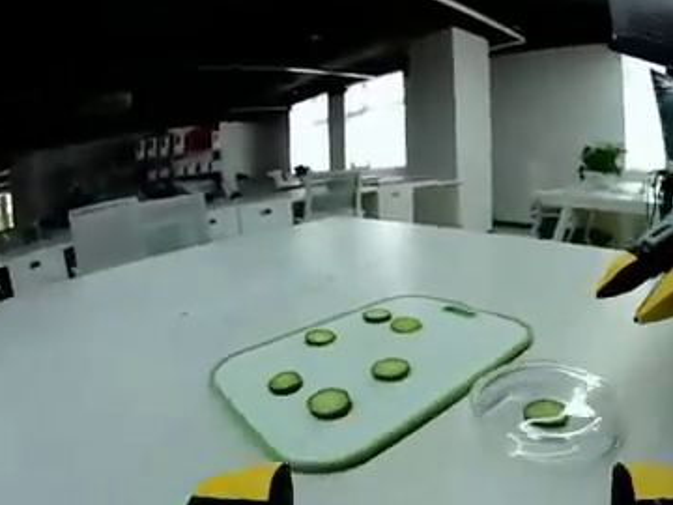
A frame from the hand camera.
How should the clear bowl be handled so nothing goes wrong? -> Grip it gently by the rim and keep it level so it doesn't slip or spill.
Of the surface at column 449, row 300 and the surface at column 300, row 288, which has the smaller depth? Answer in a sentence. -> Comparing the surface at column 449, row 300 with the surface at column 300, row 288, the nearer to the camera is the surface at column 449, row 300.
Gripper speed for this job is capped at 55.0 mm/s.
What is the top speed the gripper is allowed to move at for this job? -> The gripper speed is capped at 55.0 mm/s.
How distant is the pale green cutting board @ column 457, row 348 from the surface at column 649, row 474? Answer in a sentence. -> The surface at column 649, row 474 and the pale green cutting board @ column 457, row 348 are 284 millimeters apart.
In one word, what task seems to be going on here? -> Sorting
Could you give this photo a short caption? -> Cucumber slices on a white table
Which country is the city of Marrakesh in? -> Morocco
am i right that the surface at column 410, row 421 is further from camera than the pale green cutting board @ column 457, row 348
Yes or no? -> no
